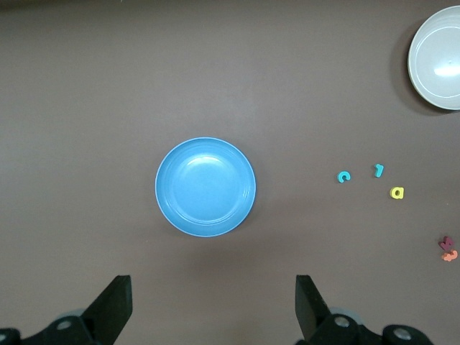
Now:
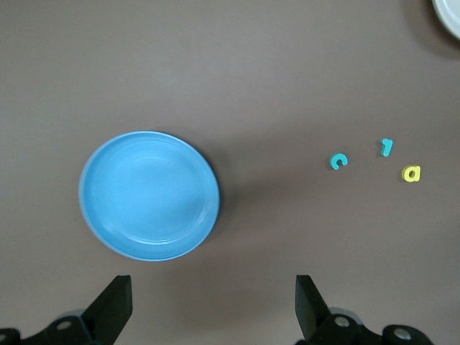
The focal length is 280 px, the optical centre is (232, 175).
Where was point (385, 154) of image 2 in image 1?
[378, 176]
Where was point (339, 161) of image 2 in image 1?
[344, 176]
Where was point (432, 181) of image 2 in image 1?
[412, 200]
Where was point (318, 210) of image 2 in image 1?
[326, 212]
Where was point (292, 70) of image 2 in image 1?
[315, 109]
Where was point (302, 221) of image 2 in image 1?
[313, 220]
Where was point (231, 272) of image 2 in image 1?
[255, 256]
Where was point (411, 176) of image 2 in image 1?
[397, 194]
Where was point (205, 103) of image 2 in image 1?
[253, 125]
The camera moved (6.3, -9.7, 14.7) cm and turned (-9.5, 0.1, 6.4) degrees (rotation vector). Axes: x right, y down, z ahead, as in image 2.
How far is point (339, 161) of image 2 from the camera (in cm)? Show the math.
In image 1: (344, 176)
Lens distortion: small
Corrected for the turn = (344, 176) rotated by (9.5, -0.1, -6.4) degrees = (342, 117)
Disparity in y = 117 - 161 = -44 px
Pixels from centre = 117 - 175 = -58 px
Depth = (focal length × move down - pixels from centre × move ahead) / disparity = (280 × (-9.7) - (-58) × 14.7) / (-44) = (-2716 - (-852.6)) / (-44) = -1863.4 / (-44) = 42.4 cm
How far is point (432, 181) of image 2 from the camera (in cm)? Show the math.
In image 1: (412, 200)
Lens distortion: small
Corrected for the turn = (412, 200) rotated by (9.5, -0.1, -6.4) degrees = (411, 133)
Disparity in y = 133 - 181 = -48 px
Pixels from centre = 133 - 175 = -42 px
Depth = (focal length × move down - pixels from centre × move ahead) / disparity = (280 × (-9.7) - (-42) × 14.7) / (-48) = (-2716 - (-617.4)) / (-48) = -2098.6 / (-48) = 43.7 cm
